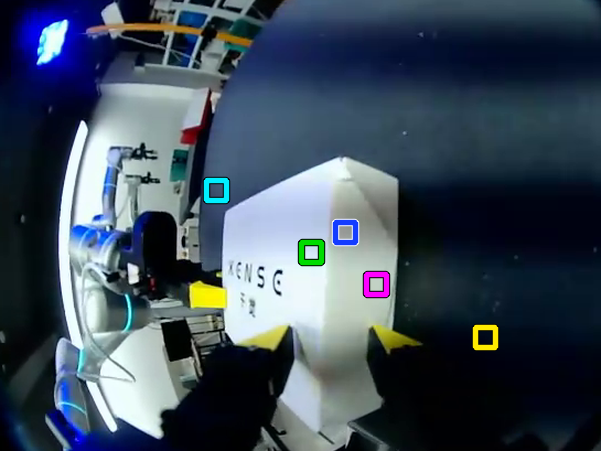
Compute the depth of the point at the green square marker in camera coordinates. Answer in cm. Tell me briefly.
It's about 9.9 centimetres away.
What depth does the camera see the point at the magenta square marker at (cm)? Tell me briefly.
It's roughly 10.0 centimetres from the lens.
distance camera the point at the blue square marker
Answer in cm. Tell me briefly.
Looks like 9.5 centimetres.
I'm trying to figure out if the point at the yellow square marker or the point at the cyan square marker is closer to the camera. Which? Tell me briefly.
It looks like the point at the yellow square marker is nearer.
